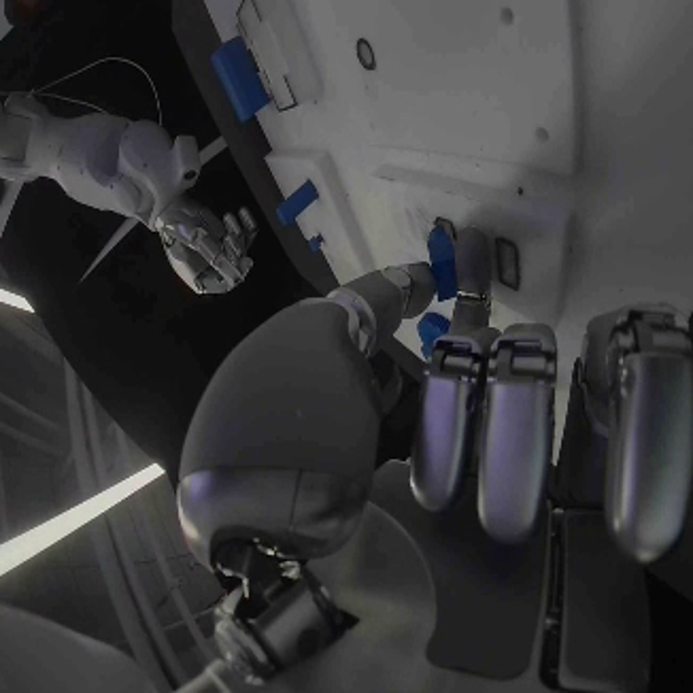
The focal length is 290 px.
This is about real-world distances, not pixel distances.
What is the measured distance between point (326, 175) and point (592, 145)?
0.629ft

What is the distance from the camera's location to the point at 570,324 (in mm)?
109

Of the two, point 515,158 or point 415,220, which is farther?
point 415,220

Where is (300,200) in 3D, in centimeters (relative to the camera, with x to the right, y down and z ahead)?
(-4.2, -9.9, 23.7)

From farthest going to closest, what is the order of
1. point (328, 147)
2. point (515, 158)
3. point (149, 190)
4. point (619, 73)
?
point (149, 190) > point (328, 147) > point (515, 158) > point (619, 73)

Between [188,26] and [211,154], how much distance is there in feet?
2.944

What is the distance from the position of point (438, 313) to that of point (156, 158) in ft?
1.202

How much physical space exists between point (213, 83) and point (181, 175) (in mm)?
205

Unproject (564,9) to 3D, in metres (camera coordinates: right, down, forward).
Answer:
(0.050, -0.064, 0.035)

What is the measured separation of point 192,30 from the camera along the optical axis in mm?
324

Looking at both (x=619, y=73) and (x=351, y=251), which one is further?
(x=351, y=251)

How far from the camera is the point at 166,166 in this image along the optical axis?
1.003 ft

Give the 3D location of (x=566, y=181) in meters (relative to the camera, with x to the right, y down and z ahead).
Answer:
(0.075, -0.044, 0.072)

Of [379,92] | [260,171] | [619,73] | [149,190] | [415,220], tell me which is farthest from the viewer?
[260,171]

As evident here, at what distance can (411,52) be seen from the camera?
8.2 cm

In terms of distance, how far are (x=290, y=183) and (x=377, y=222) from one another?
0.431ft

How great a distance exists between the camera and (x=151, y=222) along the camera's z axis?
0.334m

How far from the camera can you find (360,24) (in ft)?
0.298

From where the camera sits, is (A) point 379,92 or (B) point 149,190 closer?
(A) point 379,92

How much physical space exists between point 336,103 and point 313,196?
0.291 feet

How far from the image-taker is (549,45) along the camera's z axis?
4.4 cm

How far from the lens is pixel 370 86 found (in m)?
0.111

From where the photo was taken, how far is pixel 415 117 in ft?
0.339
